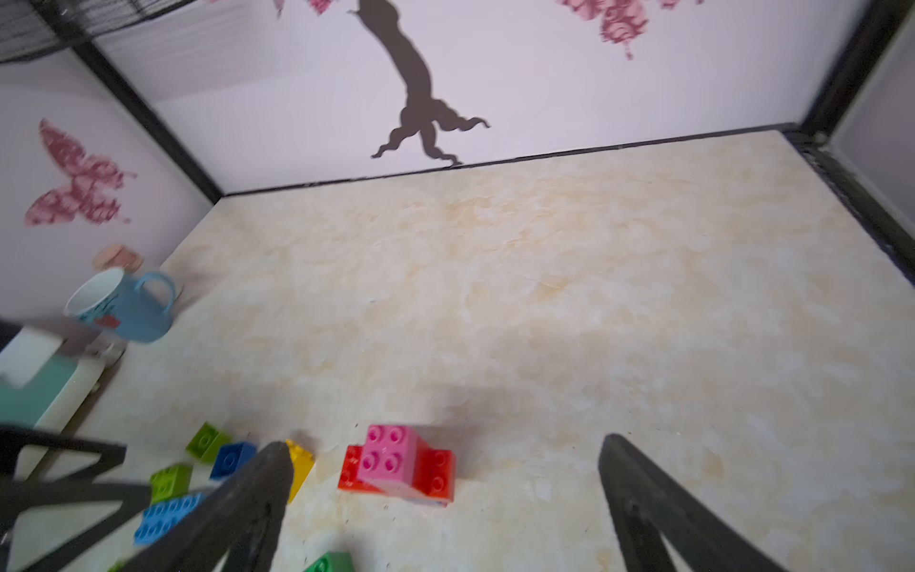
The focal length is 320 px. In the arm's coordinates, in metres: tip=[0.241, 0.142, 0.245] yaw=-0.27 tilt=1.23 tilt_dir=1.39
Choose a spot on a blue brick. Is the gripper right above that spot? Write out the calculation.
Blue brick: at (236, 454)
Spot straight below the gripper: (514, 547)
Gap right in the image: about -0.292 m
Gap up in the image: about 0.076 m
Image right, in the arm's axes = (cos(yaw), sin(yaw)) = (cos(-0.27), sin(-0.27)) = (0.964, -0.267)
Image up, in the arm's axes = (-sin(yaw), cos(yaw)) = (0.267, 0.964)
Move = gap right * image right + gap up * image up = -0.292 * (0.964, -0.267) + 0.076 * (0.267, 0.964) = (-0.261, 0.151) m
Goal = tip + move = (0.241, 0.142) + (-0.261, 0.151) = (-0.020, 0.293) m
Distance to move = sqrt((-0.261)^2 + 0.151^2) = 0.302 m
Lined up (within 0.02 m)? 0.302 >= 0.02, so no
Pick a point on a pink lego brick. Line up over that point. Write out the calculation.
Pink lego brick: at (395, 449)
Spot straight below the gripper: (514, 547)
Gap right in the image: about -0.065 m
Gap up in the image: about 0.039 m
Image right, in the arm's axes = (cos(yaw), sin(yaw)) = (cos(-0.27), sin(-0.27)) = (0.964, -0.267)
Image up, in the arm's axes = (-sin(yaw), cos(yaw)) = (0.267, 0.964)
Move = gap right * image right + gap up * image up = -0.065 * (0.964, -0.267) + 0.039 * (0.267, 0.964) = (-0.052, 0.055) m
Goal = tip + move = (0.241, 0.142) + (-0.052, 0.055) = (0.189, 0.197) m
Distance to move = sqrt((-0.052)^2 + 0.055^2) = 0.076 m
Lined up to begin with (within 0.02 m)? 0.076 >= 0.02, so no
